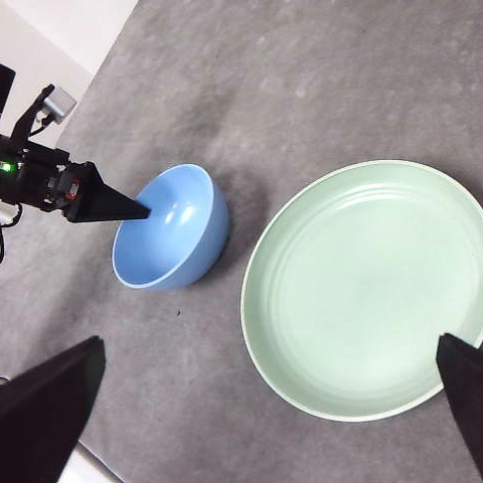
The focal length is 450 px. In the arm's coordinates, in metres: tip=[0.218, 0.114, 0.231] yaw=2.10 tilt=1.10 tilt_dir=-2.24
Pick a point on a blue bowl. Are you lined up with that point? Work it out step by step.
Blue bowl: pixel (177, 236)
Spot straight below the gripper: (478, 461)
Error right in the picture ≈ -0.245 m
Error up in the picture ≈ 0.237 m
Picture right, in the arm's axes = (cos(yaw), sin(yaw)) = (cos(2.10), sin(2.10)) = (-0.505, 0.863)
Picture up, in the arm's axes = (-sin(yaw), cos(yaw)) = (-0.863, -0.505)
Move = error right × picture right + error up × picture up = -0.245 × (-0.505, 0.863) + 0.237 × (-0.863, -0.505) = (-0.081, -0.331) m
Target = tip + move = (0.218, 0.114) + (-0.081, -0.331) = (0.137, -0.217) m
Distance to move = √((-0.081)² + (-0.331)²) = 0.341 m
Lined up (within 0.02 m)? 0.341 ≥ 0.02, so no
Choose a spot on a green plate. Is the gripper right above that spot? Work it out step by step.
Green plate: pixel (372, 287)
Spot straight below the gripper: (478, 461)
Error right in the picture ≈ -0.043 m
Error up in the picture ≈ 0.121 m
Picture right, in the arm's axes = (cos(yaw), sin(yaw)) = (cos(2.10), sin(2.10)) = (-0.505, 0.863)
Picture up, in the arm's axes = (-sin(yaw), cos(yaw)) = (-0.863, -0.505)
Move = error right × picture right + error up × picture up = -0.043 × (-0.505, 0.863) + 0.121 × (-0.863, -0.505) = (-0.083, -0.098) m
Target = tip + move = (0.218, 0.114) + (-0.083, -0.098) = (0.135, 0.016) m
Distance to move = √((-0.083)² + (-0.098)²) = 0.128 m
Lined up (within 0.02 m)? 0.128 ≥ 0.02, so no
